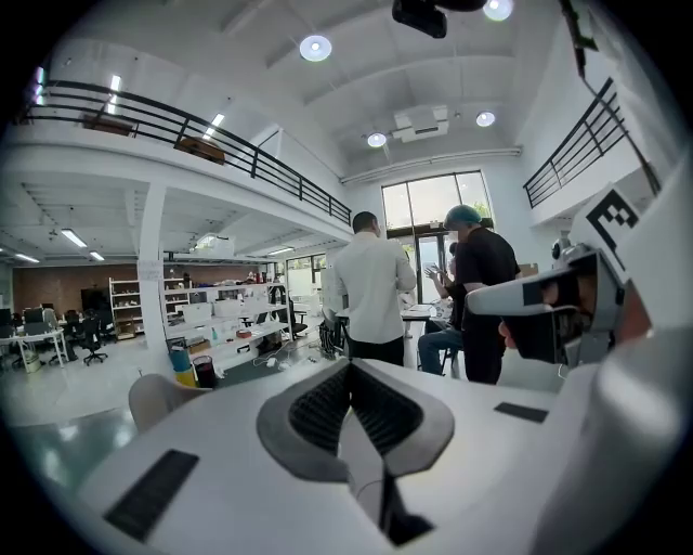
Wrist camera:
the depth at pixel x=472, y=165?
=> About 3.84 m
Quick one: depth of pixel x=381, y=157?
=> About 4.91 m
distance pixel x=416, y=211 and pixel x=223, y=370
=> About 6.19 m
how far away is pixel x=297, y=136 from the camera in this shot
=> About 3.48 m
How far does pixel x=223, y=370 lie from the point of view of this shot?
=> About 1.81 m
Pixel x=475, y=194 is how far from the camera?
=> About 4.06 m
